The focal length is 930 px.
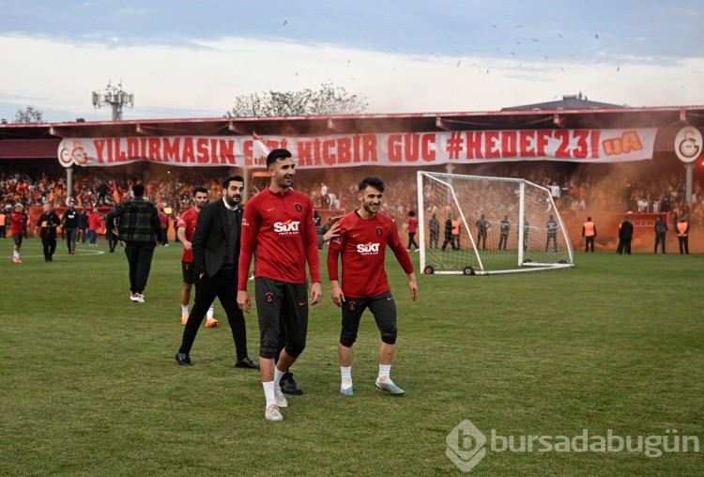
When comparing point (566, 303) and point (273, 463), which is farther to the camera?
point (566, 303)

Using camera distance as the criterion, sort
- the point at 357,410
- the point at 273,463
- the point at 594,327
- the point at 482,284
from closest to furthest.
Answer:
the point at 273,463 → the point at 357,410 → the point at 594,327 → the point at 482,284

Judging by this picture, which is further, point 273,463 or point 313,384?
point 313,384

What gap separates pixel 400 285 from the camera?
1995 cm

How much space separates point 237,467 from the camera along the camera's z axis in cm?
554

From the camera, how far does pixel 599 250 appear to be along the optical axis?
3972 centimetres

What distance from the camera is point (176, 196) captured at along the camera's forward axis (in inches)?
1937

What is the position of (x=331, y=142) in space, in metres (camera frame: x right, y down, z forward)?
(-0.96, -4.60, 44.41)

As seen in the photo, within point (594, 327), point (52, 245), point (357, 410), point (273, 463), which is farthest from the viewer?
point (52, 245)

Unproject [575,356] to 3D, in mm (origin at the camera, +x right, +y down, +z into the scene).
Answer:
(2415, 1271, 10023)

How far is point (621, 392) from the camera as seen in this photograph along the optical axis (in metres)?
7.97

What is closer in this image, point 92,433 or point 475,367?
point 92,433

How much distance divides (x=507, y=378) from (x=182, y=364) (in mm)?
3214

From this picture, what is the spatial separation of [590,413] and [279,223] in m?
2.80

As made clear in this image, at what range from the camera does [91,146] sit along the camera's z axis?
49.1 m

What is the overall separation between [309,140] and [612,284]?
86.4ft

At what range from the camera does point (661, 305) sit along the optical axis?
15.6 m

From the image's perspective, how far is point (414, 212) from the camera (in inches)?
1609

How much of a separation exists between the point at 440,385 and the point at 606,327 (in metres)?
5.09

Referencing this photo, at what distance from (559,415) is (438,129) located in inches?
1469

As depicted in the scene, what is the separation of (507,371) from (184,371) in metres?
3.12

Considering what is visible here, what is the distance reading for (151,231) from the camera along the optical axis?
1527 cm

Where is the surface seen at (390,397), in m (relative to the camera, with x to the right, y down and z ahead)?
(0.32, 1.33, 7.75)
